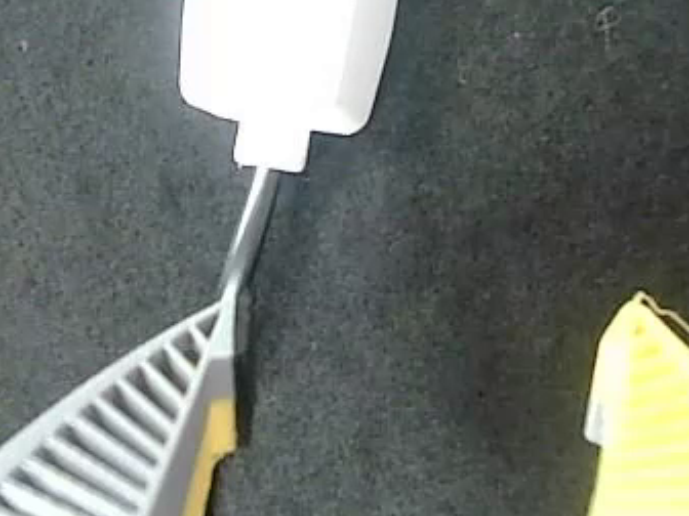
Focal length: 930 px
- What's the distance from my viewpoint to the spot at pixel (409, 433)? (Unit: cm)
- 15.0 centimetres
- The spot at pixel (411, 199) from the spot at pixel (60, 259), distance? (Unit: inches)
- 2.7 inches
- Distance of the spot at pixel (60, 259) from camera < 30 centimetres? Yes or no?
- yes
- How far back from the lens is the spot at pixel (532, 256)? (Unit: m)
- 0.144 metres
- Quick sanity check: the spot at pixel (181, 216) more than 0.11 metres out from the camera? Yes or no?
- yes
